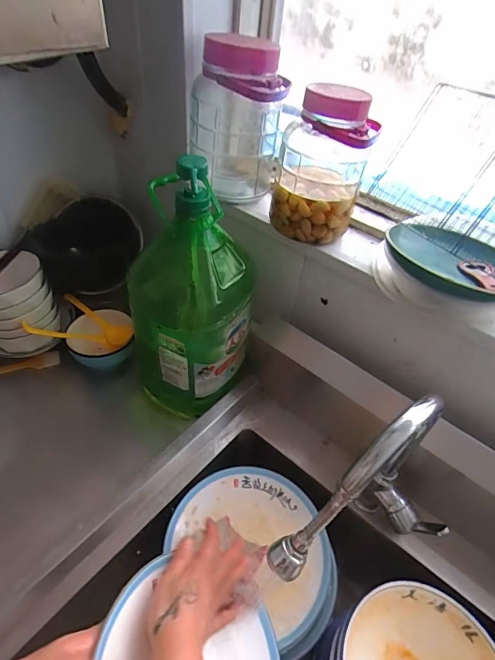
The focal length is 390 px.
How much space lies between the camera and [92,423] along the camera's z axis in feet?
2.588

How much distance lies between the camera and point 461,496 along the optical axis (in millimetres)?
647

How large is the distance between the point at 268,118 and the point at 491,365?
51.8cm

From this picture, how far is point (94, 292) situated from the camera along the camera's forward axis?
847 mm

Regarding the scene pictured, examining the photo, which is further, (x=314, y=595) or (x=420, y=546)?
(x=420, y=546)

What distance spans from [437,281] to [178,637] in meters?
0.492

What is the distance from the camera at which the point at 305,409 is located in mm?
745

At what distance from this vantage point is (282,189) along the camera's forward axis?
23.94 inches

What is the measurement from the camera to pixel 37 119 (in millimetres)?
823

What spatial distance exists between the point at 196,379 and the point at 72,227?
0.480 metres

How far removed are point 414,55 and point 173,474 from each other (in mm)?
2175

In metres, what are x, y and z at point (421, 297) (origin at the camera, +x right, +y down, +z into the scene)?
(0.245, -0.046, 0.549)

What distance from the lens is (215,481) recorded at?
64.8 centimetres

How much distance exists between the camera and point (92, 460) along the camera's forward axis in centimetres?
73.2

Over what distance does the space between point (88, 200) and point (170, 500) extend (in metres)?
0.638

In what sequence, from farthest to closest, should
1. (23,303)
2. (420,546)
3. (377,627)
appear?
(23,303)
(420,546)
(377,627)

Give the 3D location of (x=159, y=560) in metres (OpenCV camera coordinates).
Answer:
(-0.100, 0.263, 0.445)

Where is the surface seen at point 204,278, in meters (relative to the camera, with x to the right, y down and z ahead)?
(-0.064, -0.076, 0.572)

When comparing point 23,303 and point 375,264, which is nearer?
point 375,264

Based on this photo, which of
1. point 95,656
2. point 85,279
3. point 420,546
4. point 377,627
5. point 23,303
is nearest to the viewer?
point 95,656

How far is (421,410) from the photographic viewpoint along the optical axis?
0.400 m

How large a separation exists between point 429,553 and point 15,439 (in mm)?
757

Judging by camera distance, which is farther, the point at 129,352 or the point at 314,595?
the point at 129,352
